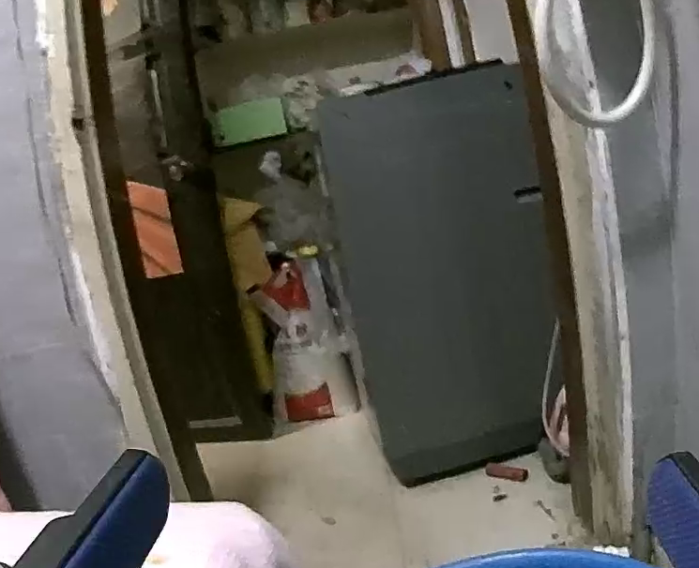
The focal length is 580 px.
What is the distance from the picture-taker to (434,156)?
3.620ft

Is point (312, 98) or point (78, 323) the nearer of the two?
point (78, 323)

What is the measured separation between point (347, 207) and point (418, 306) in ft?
0.799

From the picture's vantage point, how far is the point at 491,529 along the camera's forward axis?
1.022 m

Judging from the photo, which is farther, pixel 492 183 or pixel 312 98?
pixel 312 98

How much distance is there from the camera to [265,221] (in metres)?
1.760

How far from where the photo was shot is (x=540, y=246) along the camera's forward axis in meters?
1.147

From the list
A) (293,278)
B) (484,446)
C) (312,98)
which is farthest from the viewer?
(312,98)

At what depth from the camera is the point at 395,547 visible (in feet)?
3.433

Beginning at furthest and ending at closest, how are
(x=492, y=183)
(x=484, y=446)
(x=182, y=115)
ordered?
(x=182, y=115), (x=484, y=446), (x=492, y=183)

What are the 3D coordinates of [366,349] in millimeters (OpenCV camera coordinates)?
(33, 131, 1158)

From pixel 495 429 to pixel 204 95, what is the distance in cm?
144.3

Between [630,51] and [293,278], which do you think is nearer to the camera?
[630,51]

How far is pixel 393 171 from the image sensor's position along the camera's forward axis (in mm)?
1101

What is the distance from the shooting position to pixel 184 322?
1.618 meters

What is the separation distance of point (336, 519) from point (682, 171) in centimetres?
96.9

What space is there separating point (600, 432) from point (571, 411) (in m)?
0.092

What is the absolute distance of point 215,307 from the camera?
1615 mm

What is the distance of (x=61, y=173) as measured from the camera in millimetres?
737

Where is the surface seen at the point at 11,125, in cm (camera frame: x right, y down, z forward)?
(-49.7, -22.9, 71.6)

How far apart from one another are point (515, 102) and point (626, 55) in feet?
1.381

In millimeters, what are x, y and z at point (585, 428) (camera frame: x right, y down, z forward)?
(385, 239, 870)

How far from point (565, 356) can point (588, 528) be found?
329 mm
